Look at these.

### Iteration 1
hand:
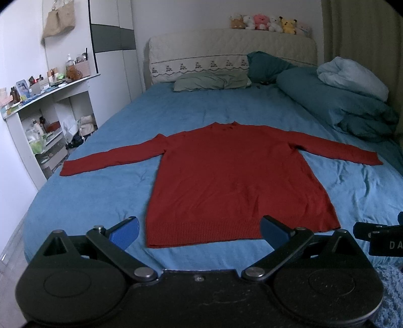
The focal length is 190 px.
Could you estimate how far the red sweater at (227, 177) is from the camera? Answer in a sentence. From where the picture was taken, the red sweater at (227, 177) is about 468mm away.

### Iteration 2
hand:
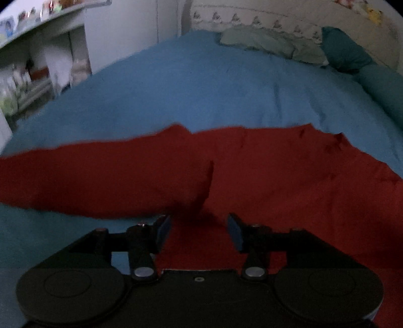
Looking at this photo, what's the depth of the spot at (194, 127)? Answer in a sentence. Measured from the camera, the spot at (194, 127) is 317mm away.
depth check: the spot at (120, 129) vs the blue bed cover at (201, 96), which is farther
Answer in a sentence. Between the spot at (120, 129) and the blue bed cover at (201, 96), the more distant from the lens is the blue bed cover at (201, 96).
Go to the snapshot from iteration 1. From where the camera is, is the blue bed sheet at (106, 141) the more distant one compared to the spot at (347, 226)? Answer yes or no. Yes
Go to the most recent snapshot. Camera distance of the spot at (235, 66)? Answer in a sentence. The spot at (235, 66) is at a depth of 561mm.

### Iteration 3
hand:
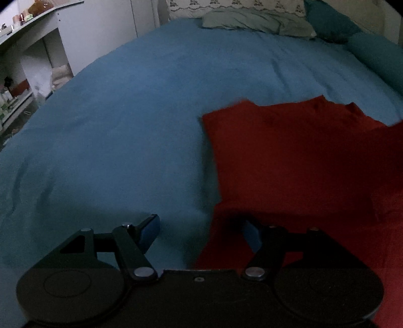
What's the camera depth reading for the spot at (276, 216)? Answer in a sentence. As far as I can tell, the spot at (276, 216) is 160mm from the camera.
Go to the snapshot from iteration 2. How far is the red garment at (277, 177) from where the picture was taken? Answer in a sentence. The distance between the lens and the red garment at (277, 177) is 238mm.
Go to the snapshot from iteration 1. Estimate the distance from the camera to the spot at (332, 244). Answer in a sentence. Along the camera's viewing axis, the spot at (332, 244) is 74mm out.

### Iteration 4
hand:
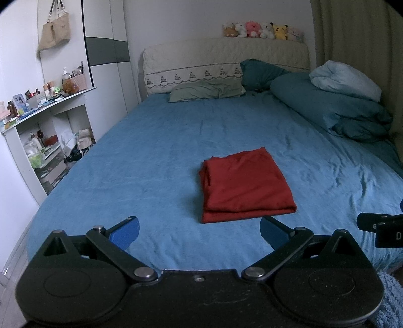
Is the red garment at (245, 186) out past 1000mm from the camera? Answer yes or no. No
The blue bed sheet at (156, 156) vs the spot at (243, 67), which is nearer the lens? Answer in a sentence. When the blue bed sheet at (156, 156) and the spot at (243, 67) are compared by distance to the camera, the closer is the blue bed sheet at (156, 156).
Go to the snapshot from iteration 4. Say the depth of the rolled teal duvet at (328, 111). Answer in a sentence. The camera sees the rolled teal duvet at (328, 111) at a depth of 702mm.
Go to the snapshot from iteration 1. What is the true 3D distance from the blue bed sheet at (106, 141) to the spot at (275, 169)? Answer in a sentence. A string stretched from the blue bed sheet at (106, 141) to the spot at (275, 169) would measure 681mm.
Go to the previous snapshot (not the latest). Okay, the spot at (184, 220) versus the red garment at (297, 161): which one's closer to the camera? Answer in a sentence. Between the spot at (184, 220) and the red garment at (297, 161), the one closer to the camera is the spot at (184, 220).
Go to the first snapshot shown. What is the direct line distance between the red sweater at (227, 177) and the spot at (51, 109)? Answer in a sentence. distance from the red sweater at (227, 177) to the spot at (51, 109) is roughly 1367mm
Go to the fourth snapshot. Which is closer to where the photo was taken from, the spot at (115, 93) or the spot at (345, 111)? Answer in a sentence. Between the spot at (345, 111) and the spot at (115, 93), the nearer to the camera turns out to be the spot at (345, 111).
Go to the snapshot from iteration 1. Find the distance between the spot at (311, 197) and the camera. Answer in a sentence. The spot at (311, 197) appears at a camera distance of 388mm.
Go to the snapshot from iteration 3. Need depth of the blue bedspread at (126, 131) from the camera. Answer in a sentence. Measured from the camera, the blue bedspread at (126, 131) is 248mm away.
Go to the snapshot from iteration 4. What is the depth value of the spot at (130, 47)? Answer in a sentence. The distance from the camera to the spot at (130, 47) is 1656mm.
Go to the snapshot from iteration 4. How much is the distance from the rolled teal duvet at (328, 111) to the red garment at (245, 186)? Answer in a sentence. The distance of the rolled teal duvet at (328, 111) from the red garment at (245, 186) is about 619mm.
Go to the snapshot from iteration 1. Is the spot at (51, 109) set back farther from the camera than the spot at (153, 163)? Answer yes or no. Yes
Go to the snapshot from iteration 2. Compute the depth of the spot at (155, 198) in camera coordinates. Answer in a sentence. The distance between the lens and the spot at (155, 198) is 205mm.
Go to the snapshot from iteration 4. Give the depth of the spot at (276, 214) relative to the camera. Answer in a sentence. Looking through the camera, the spot at (276, 214) is about 391mm away.
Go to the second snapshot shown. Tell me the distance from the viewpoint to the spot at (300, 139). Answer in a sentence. Relative to the camera, the spot at (300, 139) sits at a depth of 296mm.
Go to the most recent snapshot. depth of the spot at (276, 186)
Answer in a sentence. From where the picture was taken, the spot at (276, 186) is about 451mm away.
